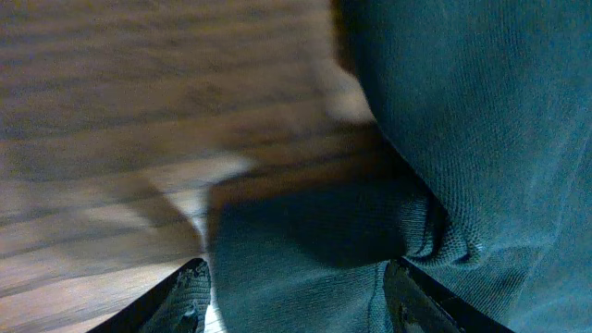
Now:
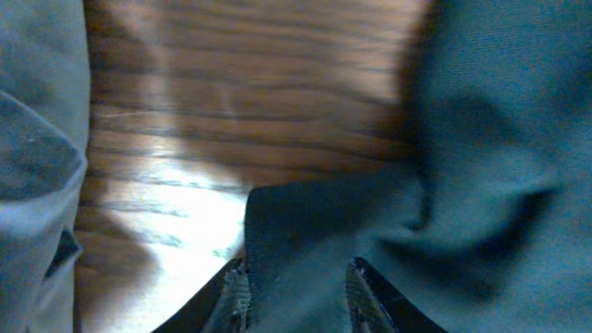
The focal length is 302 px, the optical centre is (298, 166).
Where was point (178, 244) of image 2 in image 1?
out of view
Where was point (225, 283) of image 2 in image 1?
on the gripper
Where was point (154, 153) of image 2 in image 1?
out of view
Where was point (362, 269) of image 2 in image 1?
on the gripper
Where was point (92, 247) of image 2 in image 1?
out of view
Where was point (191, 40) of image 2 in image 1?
out of view
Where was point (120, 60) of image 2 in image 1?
out of view
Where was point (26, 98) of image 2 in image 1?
out of view
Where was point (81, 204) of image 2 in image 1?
out of view
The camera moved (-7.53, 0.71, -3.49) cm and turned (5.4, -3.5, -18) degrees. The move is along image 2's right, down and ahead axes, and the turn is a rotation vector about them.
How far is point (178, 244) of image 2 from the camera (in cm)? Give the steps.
In image 1: out of view, so can't triangulate
Depth by eye ≈ 12.8 cm
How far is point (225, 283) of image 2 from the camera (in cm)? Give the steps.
In image 1: it moves with the camera, so can't triangulate
Depth by eye ≈ 7.4 cm
